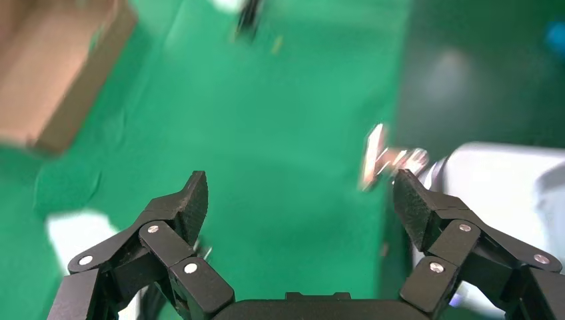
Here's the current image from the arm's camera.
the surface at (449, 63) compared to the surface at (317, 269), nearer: surface at (317, 269)
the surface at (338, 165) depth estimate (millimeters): 361
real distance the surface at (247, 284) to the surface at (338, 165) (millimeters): 176
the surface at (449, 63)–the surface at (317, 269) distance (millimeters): 350
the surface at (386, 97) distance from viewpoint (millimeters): 390
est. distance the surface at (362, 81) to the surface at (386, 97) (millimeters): 39
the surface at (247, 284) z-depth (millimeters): 318
